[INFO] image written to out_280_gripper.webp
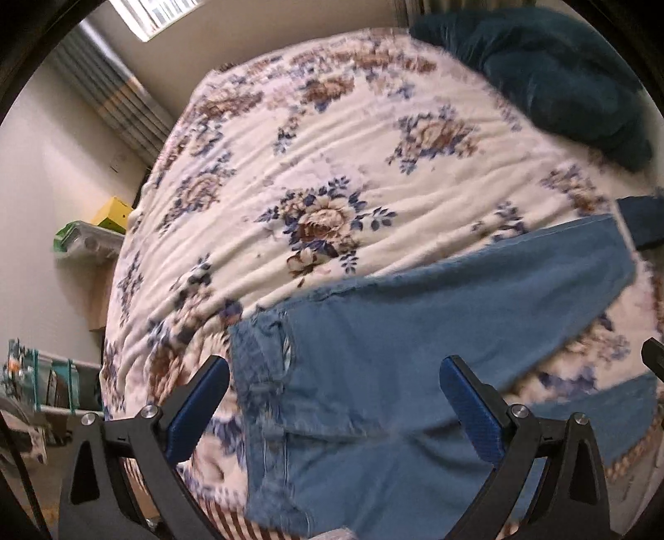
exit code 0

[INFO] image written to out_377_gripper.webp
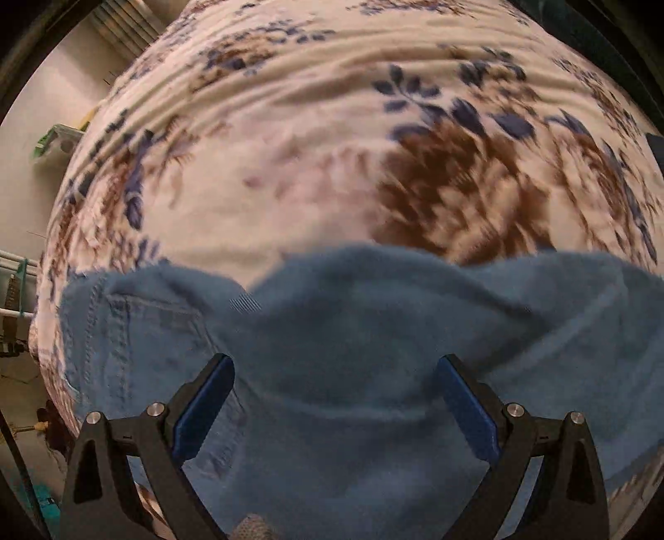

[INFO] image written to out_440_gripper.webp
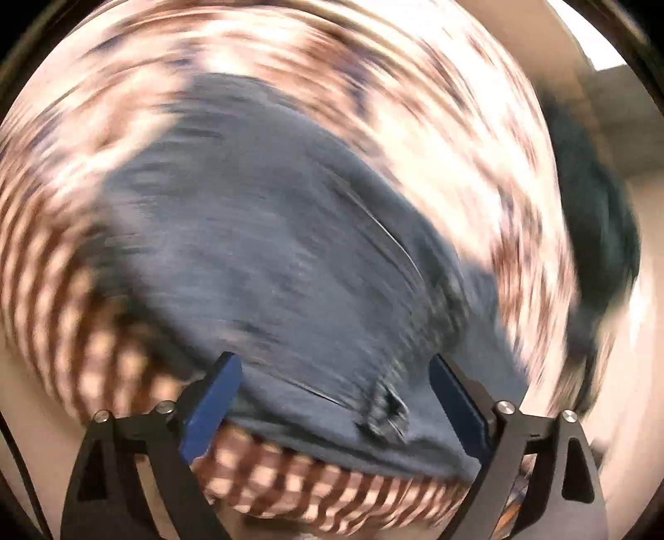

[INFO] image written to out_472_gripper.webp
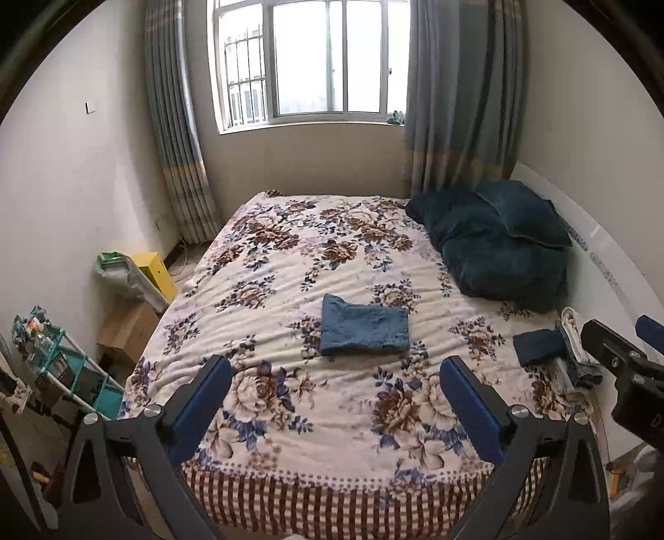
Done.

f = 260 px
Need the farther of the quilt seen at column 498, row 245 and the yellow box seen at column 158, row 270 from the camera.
yellow box
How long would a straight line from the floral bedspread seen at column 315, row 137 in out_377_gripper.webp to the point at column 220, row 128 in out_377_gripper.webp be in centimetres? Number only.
9.9
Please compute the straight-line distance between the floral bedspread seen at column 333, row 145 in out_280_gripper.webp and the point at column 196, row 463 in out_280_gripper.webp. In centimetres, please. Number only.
61.7
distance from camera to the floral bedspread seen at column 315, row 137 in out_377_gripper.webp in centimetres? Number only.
16.8
